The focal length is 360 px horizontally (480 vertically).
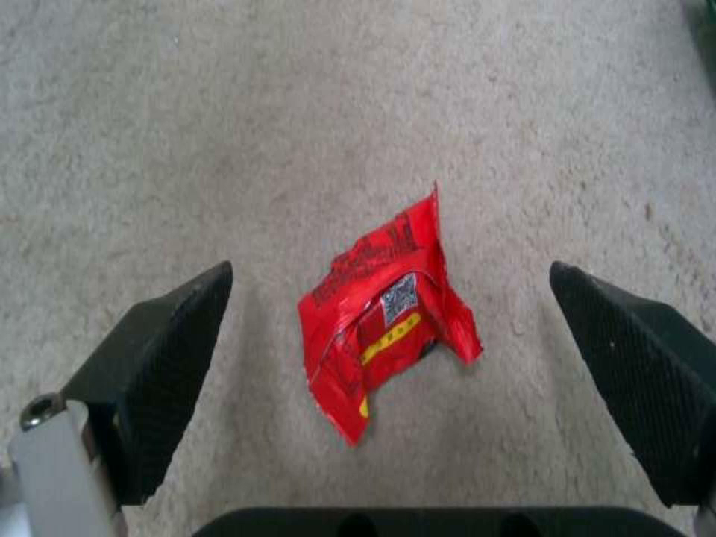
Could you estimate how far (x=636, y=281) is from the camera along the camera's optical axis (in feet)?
0.492

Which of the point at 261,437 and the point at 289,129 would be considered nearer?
the point at 261,437

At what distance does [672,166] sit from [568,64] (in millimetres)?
59

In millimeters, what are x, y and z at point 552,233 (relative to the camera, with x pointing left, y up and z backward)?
(-82, 12, -153)

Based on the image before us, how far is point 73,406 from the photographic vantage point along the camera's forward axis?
0.067 m

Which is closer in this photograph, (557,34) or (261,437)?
(261,437)

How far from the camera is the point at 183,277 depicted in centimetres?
13.6

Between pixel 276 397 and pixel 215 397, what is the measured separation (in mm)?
21

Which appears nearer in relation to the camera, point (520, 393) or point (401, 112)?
point (520, 393)

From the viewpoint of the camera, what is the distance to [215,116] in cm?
15.4

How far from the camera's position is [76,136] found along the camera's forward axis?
0.483 ft

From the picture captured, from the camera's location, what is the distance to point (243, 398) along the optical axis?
12.8cm

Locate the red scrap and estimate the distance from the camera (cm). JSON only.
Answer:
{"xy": [383, 312], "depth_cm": 11.7}

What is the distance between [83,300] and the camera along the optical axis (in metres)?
0.132

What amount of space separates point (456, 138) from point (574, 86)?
0.066m

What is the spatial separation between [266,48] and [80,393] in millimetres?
134

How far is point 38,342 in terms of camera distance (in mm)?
127

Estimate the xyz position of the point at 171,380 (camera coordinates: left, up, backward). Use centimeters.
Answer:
(4.4, -1.9, -8.5)
